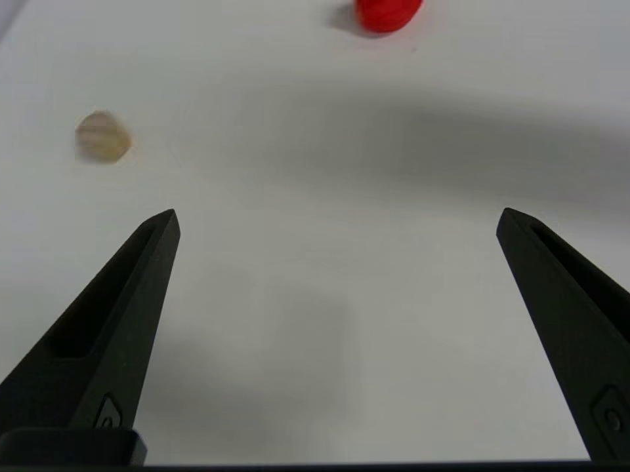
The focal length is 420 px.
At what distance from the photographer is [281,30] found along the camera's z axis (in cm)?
33.2

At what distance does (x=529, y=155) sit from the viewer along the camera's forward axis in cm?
25.8

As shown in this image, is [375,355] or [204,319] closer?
[375,355]

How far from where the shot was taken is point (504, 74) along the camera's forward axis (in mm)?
280

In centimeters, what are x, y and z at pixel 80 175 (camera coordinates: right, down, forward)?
(-18.1, -4.7, 32.3)

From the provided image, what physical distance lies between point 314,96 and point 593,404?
265 millimetres

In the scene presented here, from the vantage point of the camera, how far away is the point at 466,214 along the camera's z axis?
254 millimetres

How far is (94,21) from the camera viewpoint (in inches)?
15.03

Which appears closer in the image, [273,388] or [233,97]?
[273,388]

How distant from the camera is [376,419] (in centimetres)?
22.5

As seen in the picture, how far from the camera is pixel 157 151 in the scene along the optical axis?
316mm

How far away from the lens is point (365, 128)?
0.287m

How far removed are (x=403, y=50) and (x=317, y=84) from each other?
0.214ft

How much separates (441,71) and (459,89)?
0.063ft

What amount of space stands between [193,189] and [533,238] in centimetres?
24.1

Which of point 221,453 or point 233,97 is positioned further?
point 233,97

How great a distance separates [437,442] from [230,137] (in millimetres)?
236

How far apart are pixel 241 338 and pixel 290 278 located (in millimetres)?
46

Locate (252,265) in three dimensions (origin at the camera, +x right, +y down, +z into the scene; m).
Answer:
(-0.040, 0.019, 0.270)

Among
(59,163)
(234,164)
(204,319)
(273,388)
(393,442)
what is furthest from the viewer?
(59,163)

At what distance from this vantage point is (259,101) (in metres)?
0.313

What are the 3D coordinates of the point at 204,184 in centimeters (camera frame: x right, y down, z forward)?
(-7.8, -3.6, 29.8)

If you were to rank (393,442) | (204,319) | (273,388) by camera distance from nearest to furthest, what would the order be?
(393,442), (273,388), (204,319)
